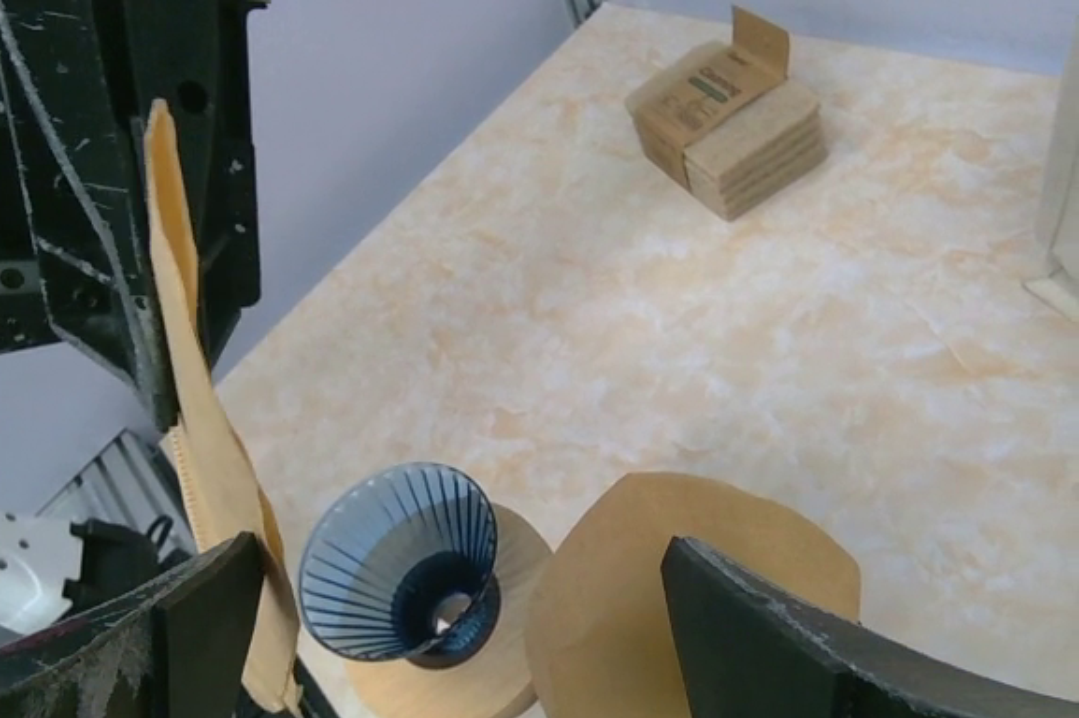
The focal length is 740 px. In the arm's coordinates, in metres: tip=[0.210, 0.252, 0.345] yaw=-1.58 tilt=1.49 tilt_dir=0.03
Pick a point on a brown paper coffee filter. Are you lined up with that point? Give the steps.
Brown paper coffee filter: at (599, 631)
Going straight down, the gripper lands at: (604, 703)
Error right in the picture ~ -0.001 m
Error up in the picture ~ 0.026 m
Picture right, in the arm's axes = (cos(yaw), sin(yaw)) = (cos(-1.58), sin(-1.58)) = (-0.009, -1.000)
Picture up, in the arm's axes = (-sin(yaw), cos(yaw)) = (1.000, -0.009)
Move = error right * picture right + error up * picture up = -0.001 * (-0.009, -1.000) + 0.026 * (1.000, -0.009) = (0.026, 0.001) m
New position = tip + move = (0.210, 0.252) + (0.026, 0.001) = (0.236, 0.253) m
Length of the move = sqrt(0.026**2 + 0.001**2) = 0.026 m
Lined up (within 0.02 m)? 0.026 >= 0.02, so no
